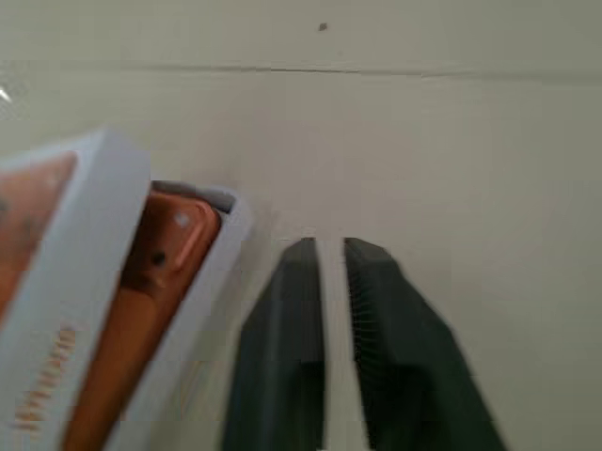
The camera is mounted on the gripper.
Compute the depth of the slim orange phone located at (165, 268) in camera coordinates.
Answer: 14.0 cm
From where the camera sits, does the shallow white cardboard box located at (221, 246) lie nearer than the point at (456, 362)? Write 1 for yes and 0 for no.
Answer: 0
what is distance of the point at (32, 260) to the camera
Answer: 10.3 cm
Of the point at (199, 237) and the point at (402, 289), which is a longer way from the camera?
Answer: The point at (199, 237)
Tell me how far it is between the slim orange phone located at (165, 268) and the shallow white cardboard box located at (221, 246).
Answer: 2.4 cm
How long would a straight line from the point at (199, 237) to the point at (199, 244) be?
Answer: 0.3 cm
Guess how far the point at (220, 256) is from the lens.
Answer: 15.0 cm
